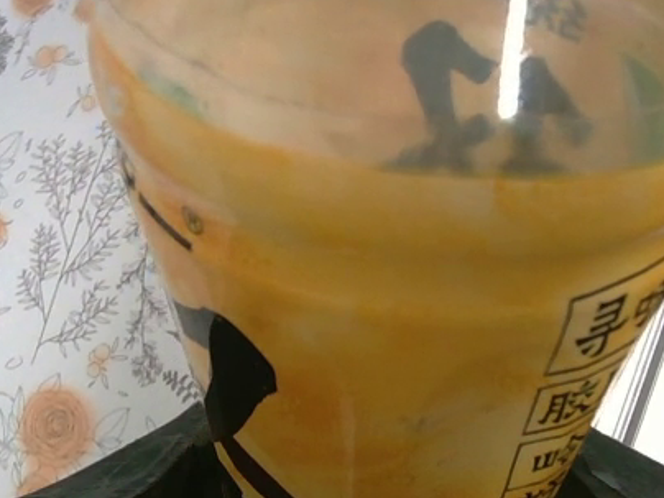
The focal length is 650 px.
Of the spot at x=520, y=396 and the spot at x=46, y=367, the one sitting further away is the spot at x=46, y=367.
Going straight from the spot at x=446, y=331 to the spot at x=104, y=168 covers 34.6cm.
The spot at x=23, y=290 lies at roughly 37.0cm from the camera.
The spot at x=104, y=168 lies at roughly 37.1cm from the camera.
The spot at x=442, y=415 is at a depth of 6.3cm.
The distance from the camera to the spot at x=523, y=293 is 5.6cm.
